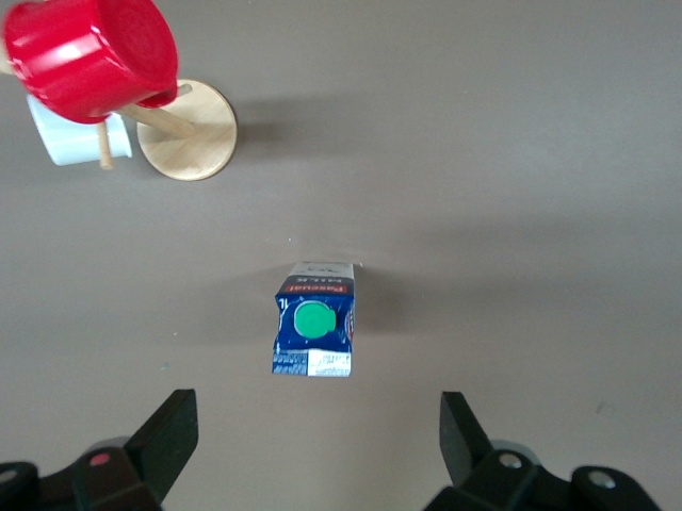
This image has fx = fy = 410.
(1) To slide the green cap seen at 313,318 toward the cup seen at 71,143, which way should I push it, left or right, from the camera's view?
A) left B) right
Solution: A)
(2) To keep the cup seen at 71,143 from colliding with the green cap seen at 313,318, which sideways direction in the image should it not be moved, right or left?
A) left B) right
Solution: B)
(3) Trimming the image from the top edge downward, which of the cup seen at 71,143 or the green cap seen at 313,318 stays visible longer?
A) the cup B) the green cap
Solution: B)
